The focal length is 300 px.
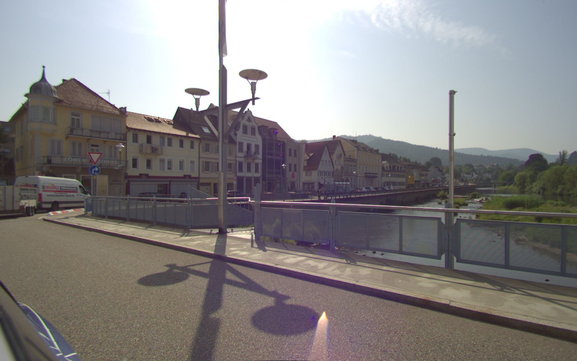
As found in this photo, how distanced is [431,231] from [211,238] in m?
23.6

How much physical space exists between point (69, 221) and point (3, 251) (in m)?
6.82

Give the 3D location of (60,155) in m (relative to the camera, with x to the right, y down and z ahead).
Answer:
(-23.60, -2.50, 31.68)

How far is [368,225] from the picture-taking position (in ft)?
19.7

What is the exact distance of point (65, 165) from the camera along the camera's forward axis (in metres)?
30.9

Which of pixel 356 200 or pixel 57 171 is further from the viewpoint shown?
pixel 356 200

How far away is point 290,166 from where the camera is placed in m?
66.1

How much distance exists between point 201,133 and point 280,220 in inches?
1704

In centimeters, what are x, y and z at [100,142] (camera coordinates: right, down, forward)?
(-2134, -416, 3485)

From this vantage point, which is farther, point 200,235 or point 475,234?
point 200,235

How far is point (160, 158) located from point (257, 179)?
790 inches

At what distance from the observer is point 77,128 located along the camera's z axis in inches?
1314

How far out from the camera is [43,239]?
906 cm

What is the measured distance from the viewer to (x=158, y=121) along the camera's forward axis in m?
46.0

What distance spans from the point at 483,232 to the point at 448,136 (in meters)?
1.61

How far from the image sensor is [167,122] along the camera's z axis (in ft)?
153

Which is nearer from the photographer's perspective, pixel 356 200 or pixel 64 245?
pixel 64 245

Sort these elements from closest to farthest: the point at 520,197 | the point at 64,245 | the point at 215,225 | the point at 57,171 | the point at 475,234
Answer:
the point at 475,234 → the point at 64,245 → the point at 215,225 → the point at 57,171 → the point at 520,197

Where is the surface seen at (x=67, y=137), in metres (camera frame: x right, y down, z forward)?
(-23.04, -4.29, 31.86)

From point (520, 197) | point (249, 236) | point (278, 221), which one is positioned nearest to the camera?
point (278, 221)

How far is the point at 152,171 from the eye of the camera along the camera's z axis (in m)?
40.0

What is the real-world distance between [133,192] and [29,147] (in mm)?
11332

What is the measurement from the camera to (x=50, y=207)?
22335mm
